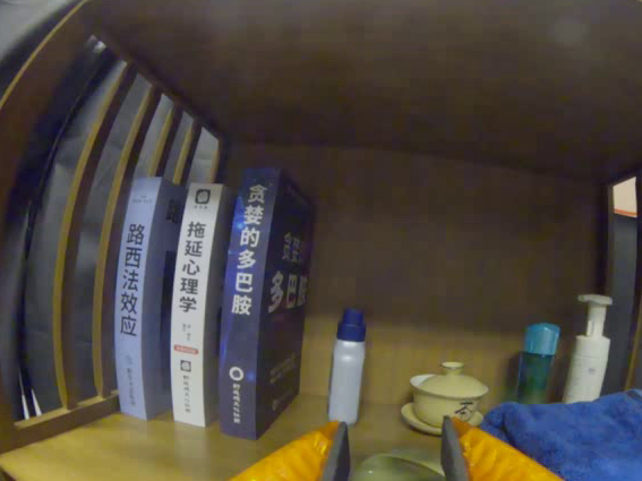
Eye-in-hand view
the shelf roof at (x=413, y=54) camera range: 26.2 cm
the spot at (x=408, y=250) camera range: 44.9 cm
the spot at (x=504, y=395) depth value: 38.7 cm
